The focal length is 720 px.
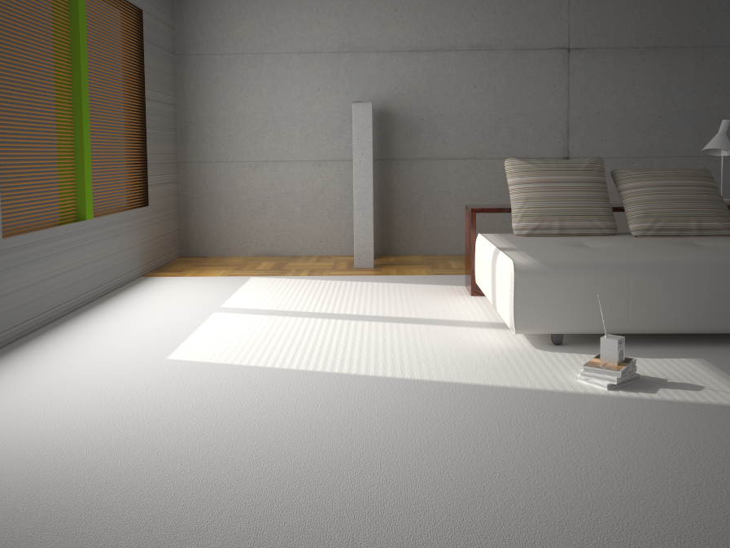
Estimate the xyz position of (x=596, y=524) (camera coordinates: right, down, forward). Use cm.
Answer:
(72, 78, 234)

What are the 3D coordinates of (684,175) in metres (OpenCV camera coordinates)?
(2.50, -0.77, 5.59)

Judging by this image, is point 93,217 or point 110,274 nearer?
point 93,217

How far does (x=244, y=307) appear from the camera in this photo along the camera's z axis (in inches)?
219

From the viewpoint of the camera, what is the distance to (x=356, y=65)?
26.0 feet

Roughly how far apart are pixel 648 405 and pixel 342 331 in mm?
2022

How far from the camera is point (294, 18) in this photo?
7.85 m

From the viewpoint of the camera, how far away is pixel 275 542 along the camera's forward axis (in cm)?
225

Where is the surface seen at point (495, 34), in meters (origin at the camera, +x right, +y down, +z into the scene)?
(1.46, -2.67, 7.84)

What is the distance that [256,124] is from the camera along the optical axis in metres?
8.07

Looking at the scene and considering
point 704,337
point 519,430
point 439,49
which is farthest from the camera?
point 439,49

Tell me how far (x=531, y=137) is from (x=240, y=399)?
557 centimetres

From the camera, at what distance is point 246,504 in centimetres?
249

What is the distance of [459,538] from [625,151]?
264 inches

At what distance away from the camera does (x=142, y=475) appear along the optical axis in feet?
8.88

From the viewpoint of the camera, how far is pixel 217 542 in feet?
7.40

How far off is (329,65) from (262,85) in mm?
793

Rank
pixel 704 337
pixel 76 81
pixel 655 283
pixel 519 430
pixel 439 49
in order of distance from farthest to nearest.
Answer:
1. pixel 439 49
2. pixel 76 81
3. pixel 704 337
4. pixel 655 283
5. pixel 519 430

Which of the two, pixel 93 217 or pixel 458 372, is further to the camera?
pixel 93 217

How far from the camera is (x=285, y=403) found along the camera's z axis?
136 inches

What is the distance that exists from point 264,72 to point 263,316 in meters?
3.77

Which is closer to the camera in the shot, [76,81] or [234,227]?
[76,81]

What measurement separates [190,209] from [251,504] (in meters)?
6.17
